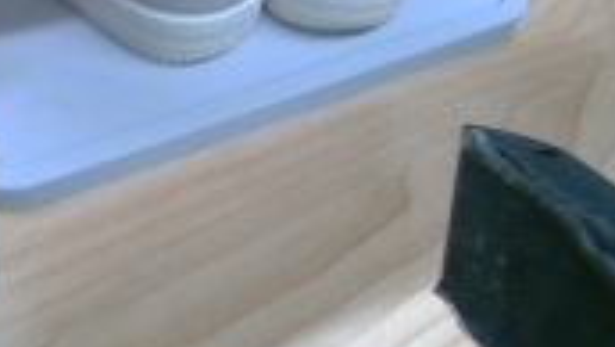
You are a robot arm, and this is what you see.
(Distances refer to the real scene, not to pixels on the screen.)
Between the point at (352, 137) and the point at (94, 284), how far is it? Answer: 107 mm
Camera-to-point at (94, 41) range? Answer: 264 mm
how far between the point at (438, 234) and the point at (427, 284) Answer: 20 mm
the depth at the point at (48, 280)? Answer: 215 mm
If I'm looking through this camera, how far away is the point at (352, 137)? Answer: 280 mm
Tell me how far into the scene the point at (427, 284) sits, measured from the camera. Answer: 253 mm
